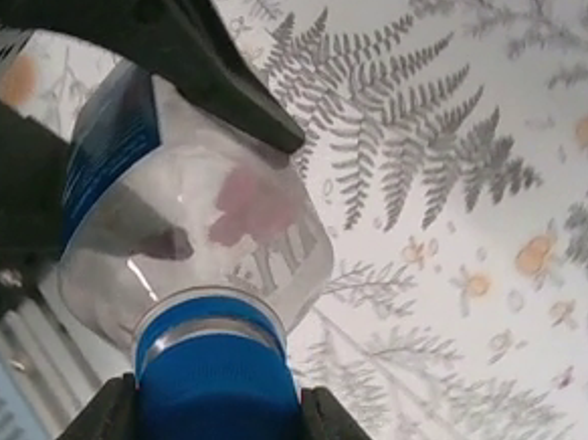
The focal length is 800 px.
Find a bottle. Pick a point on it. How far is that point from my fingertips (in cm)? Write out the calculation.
Where the fingertips would meet: pixel (222, 398), depth ≈ 14.9 cm
Bottle: pixel (194, 239), depth ≈ 16.9 cm
Forward = object depth - fingertip depth = 16.9 - 14.9 = 2.0 cm
Right of the fingertips ≈ -0.6 cm
Down from the fingertips ≈ -3.1 cm
Total distance = √(forward² + right² + down²) = √(2.0² + (-0.6)² + (-3.1)²) = 3.7 cm
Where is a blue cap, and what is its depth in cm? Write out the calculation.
Position in the image: (217, 394)
Edges: (138, 400), (298, 400)
Apparent size = 298 - 138 = 160 px
Actual size ≈ 2.7 cm
Distance from the camera = focal length × actual size / apparent size = 800 × 2.7 / 160 = 13.5 cm
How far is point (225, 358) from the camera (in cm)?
13.6
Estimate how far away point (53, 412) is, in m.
0.462
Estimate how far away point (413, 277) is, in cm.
36.6
